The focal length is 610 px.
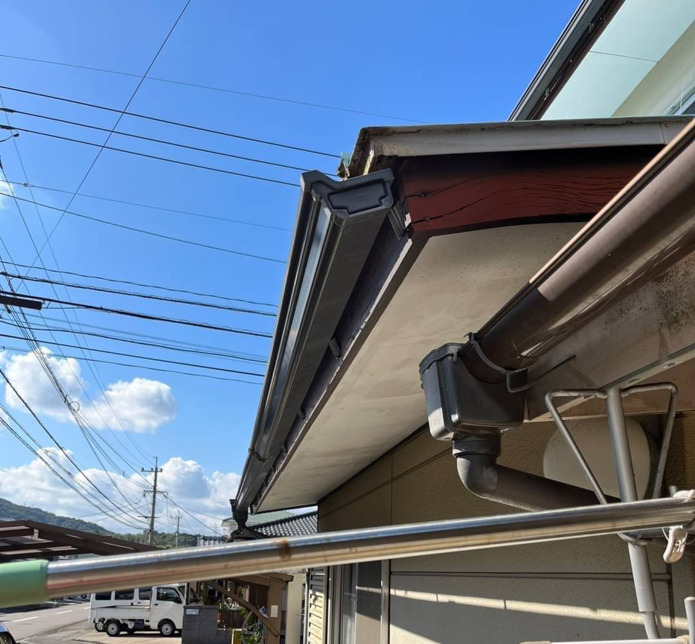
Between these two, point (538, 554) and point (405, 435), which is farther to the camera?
point (405, 435)

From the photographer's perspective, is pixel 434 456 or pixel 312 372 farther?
pixel 434 456

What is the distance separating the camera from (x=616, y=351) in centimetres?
146

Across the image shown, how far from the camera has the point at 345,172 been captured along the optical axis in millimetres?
1572

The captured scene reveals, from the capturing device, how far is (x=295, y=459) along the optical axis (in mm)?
5102

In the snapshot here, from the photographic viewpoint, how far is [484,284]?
1971 mm

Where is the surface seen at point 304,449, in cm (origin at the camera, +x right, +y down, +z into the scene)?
(-33, 98, 470)

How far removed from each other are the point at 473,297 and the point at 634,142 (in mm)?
682

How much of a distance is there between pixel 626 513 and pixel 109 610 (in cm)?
2619

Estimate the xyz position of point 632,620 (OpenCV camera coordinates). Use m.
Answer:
(0.96, 1.00, 2.06)

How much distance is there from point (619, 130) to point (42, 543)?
33.4 ft

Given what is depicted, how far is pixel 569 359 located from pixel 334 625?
7.39m

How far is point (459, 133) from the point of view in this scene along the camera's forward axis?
1.47 metres

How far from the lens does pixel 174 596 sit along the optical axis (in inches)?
930

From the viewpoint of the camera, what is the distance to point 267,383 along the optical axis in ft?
10.5

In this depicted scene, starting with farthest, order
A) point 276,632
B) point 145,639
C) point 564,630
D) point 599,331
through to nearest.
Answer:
1. point 145,639
2. point 276,632
3. point 564,630
4. point 599,331

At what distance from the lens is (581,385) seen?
5.10 ft

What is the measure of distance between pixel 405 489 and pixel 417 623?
95cm

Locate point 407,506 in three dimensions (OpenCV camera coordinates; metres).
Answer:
(0.46, 1.42, 4.73)

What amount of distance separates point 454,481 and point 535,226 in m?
2.51

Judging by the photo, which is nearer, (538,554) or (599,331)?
(599,331)

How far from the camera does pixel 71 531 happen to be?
9094 millimetres

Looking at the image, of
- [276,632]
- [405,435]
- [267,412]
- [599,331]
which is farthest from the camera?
[276,632]
